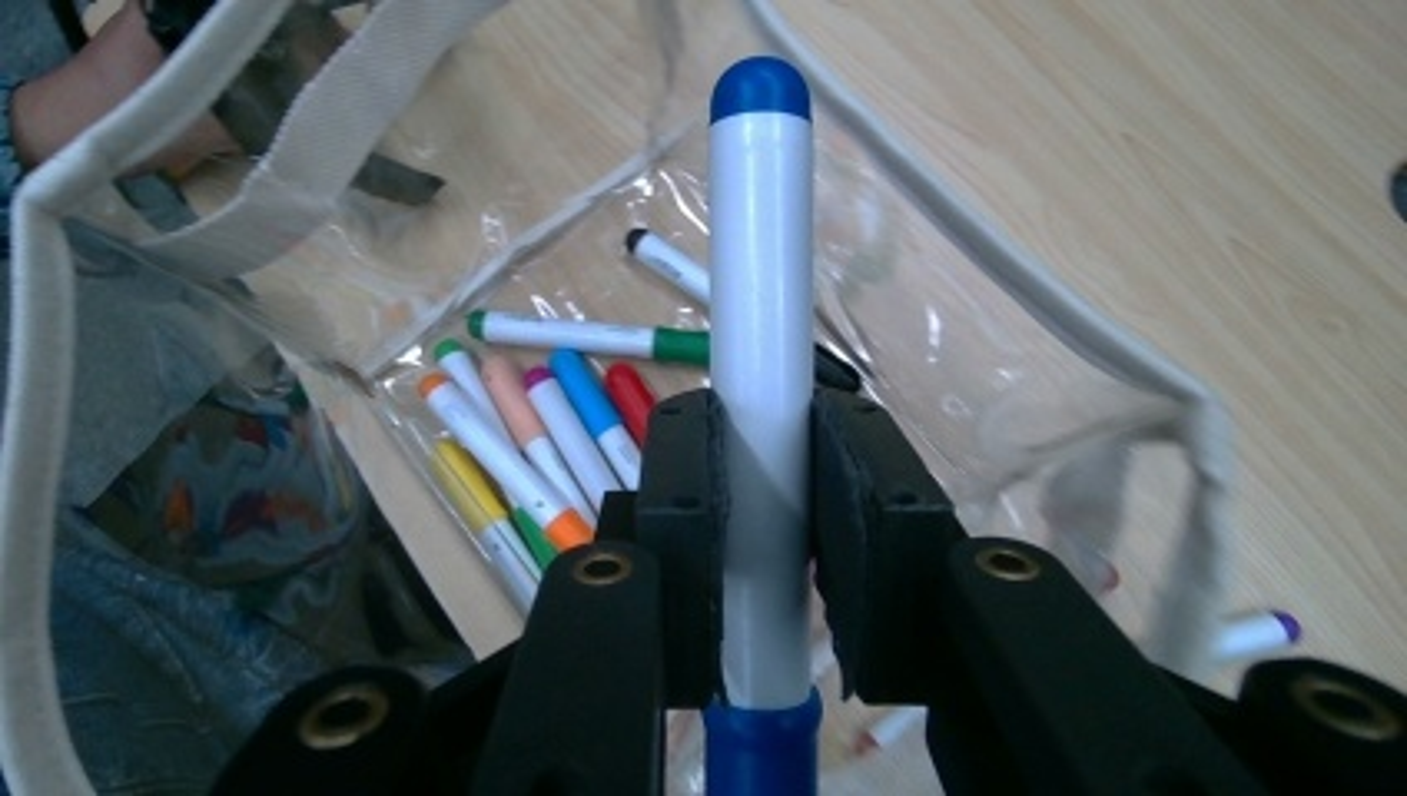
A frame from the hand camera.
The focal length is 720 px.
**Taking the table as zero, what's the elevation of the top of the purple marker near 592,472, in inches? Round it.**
1

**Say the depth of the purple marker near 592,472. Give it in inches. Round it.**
13

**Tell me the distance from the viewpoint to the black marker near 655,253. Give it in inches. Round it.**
14

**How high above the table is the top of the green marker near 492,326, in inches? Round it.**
1

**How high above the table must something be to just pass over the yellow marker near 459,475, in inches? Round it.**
1

